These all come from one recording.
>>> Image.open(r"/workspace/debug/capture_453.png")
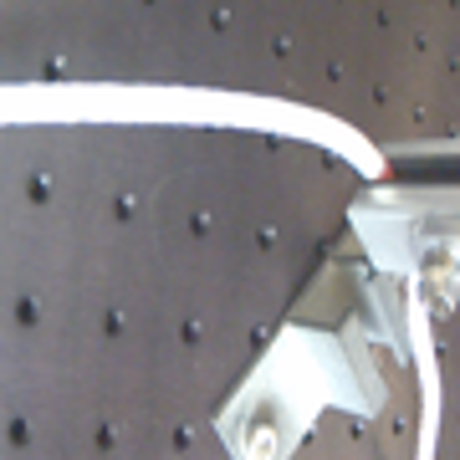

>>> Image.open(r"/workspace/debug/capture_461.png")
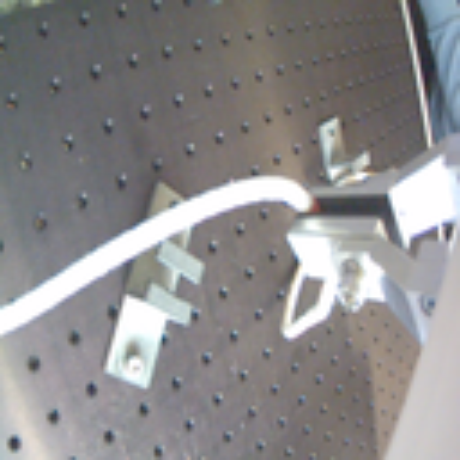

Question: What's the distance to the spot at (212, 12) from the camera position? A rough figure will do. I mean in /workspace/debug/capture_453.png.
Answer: 0.17 m.

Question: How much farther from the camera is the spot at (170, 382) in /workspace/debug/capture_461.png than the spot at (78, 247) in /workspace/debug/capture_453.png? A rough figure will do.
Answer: 0.08 m.

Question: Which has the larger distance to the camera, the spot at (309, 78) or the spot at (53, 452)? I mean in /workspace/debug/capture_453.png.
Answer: The spot at (309, 78).

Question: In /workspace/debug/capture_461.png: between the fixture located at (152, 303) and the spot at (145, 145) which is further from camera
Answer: The spot at (145, 145).

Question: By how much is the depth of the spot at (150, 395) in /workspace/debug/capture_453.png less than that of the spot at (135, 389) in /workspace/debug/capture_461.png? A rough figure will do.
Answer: 0.06 m.

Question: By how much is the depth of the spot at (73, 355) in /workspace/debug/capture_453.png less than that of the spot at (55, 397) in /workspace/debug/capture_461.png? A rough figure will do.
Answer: 0.04 m.

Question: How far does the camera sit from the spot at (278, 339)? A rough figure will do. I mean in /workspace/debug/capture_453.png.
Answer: 0.18 m.

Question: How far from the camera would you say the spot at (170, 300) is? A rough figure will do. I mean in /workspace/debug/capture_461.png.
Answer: 0.20 m.

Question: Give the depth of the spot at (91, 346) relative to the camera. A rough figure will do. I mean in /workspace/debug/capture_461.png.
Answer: 0.20 m.

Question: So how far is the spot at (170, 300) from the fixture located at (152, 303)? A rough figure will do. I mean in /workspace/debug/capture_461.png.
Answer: 0.01 m.

